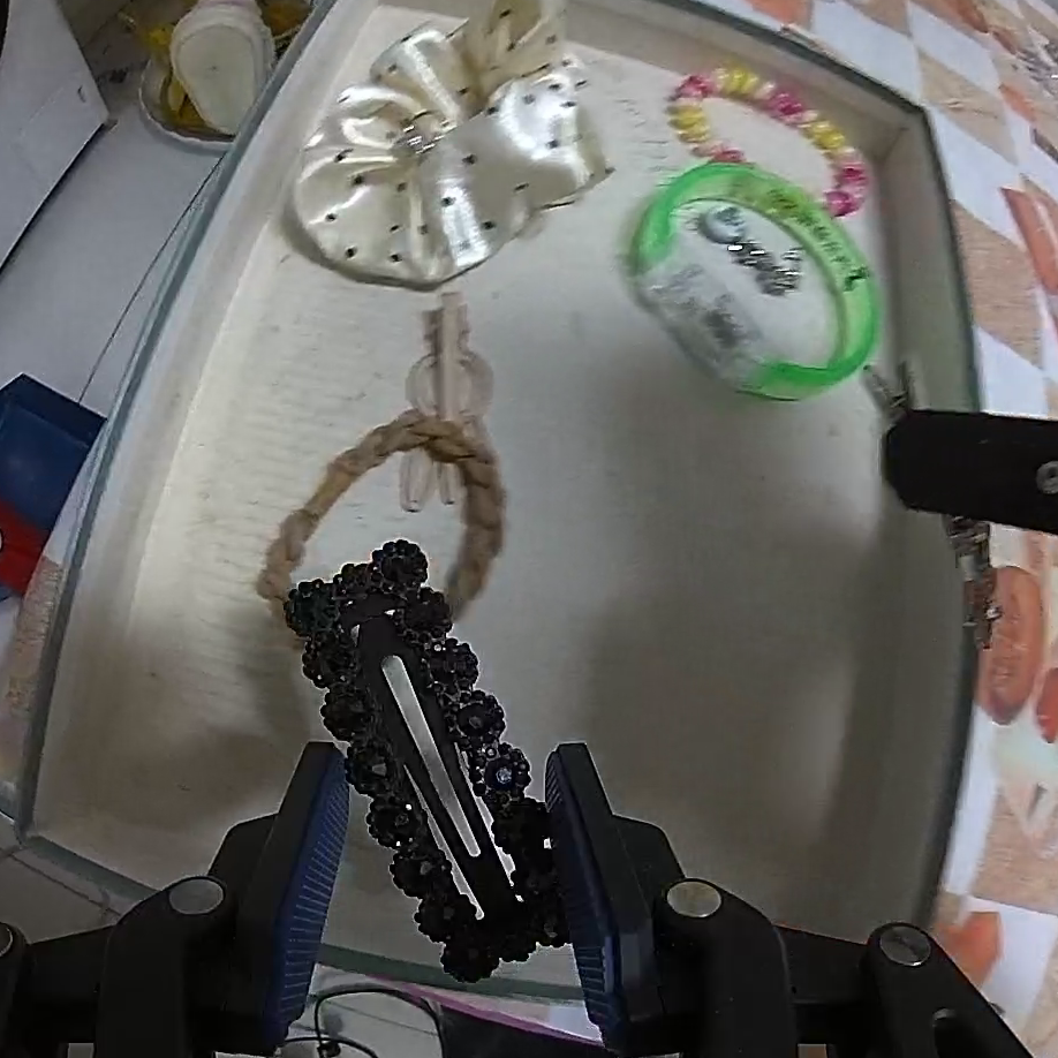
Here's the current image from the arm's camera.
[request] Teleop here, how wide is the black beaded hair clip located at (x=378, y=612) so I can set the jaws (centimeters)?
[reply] That'd be about 2.7 cm.
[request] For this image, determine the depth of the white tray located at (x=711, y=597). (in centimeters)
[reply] Depth: 17.1 cm.
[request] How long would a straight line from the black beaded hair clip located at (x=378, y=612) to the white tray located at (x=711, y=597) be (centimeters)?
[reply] Estimated: 9.2 cm.
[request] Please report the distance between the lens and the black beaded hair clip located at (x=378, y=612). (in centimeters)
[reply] It's about 12.4 cm away.
